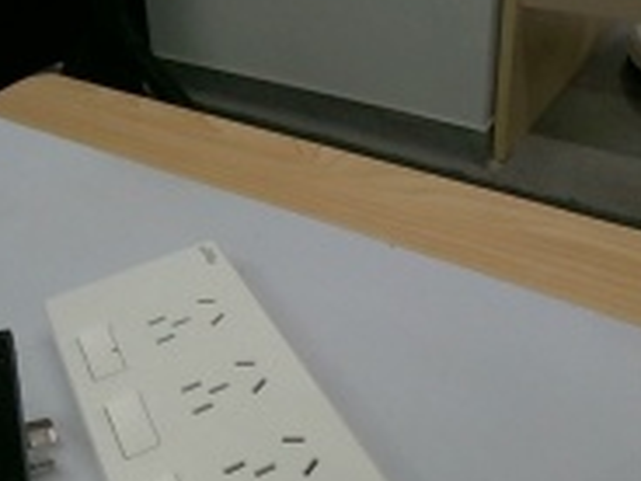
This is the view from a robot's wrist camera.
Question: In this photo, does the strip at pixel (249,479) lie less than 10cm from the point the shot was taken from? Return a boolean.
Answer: False

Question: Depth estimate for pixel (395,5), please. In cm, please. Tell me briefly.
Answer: About 150.8cm from the camera.

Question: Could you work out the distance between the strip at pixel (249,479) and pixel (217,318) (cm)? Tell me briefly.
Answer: Straight line: 8.5cm.

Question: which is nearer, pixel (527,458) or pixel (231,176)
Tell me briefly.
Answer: Pixel (527,458), by the look of it.

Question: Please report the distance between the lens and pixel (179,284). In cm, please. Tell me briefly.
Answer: Estimated at 34.2cm.

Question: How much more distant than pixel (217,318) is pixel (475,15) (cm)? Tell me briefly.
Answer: Roughly 111.8cm.

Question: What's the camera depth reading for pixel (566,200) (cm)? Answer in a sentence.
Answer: It's about 144.5cm away.

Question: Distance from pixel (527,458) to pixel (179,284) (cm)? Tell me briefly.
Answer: Roughly 16.7cm.

